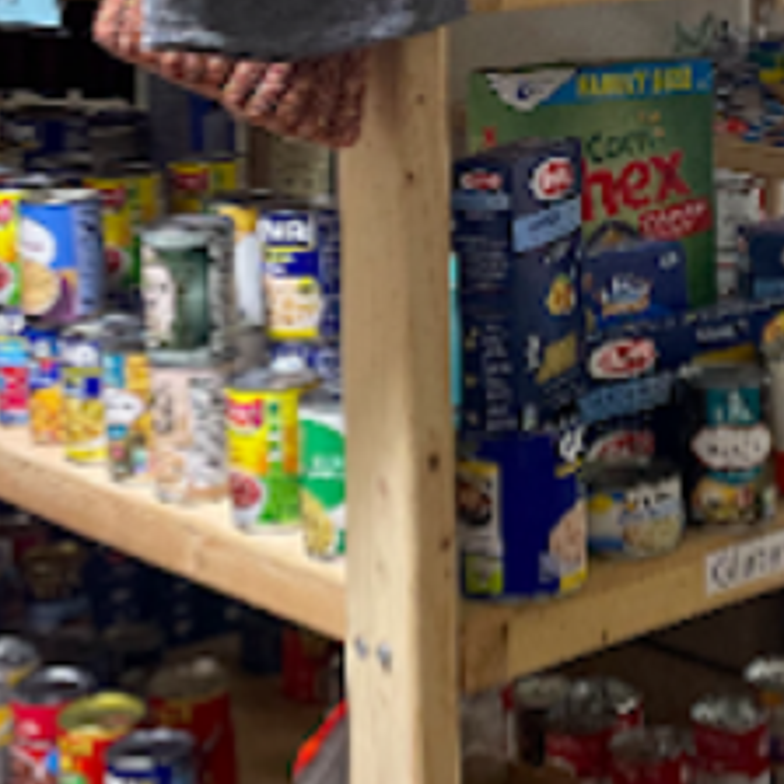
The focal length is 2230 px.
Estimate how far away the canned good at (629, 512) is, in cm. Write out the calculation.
Opposite edges: (586, 512), (686, 512)
Physical size ≈ 7.5 cm
Size in pixels = 686 - 586 = 100 px
Depth = focal length × physical size / size in pixels = 2230 × 7.5 / 100 = 167.2 cm
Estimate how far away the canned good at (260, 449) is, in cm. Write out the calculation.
Opposite edges: (264, 369), (264, 529)
Physical size ≈ 12.1 cm
Size in pixels = 529 - 369 = 160 px
Depth = focal length × physical size / size in pixels = 2230 × 12.1 / 160 = 168.6 cm
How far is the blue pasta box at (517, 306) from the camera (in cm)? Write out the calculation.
Opposite edges: (517, 145), (517, 431)
Physical size ≈ 20.8 cm
Size in pixels = 431 - 145 = 286 px
Depth = focal length × physical size / size in pixels = 2230 × 20.8 / 286 = 162.2 cm
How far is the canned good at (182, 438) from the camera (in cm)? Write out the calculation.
Opposite edges: (186, 354), (188, 505)
Physical size ≈ 12.3 cm
Size in pixels = √((188 - 186)² + (505 - 354)²) = 151 px
Depth = focal length × physical size / size in pixels = 2230 × 12.3 / 151 = 181.6 cm
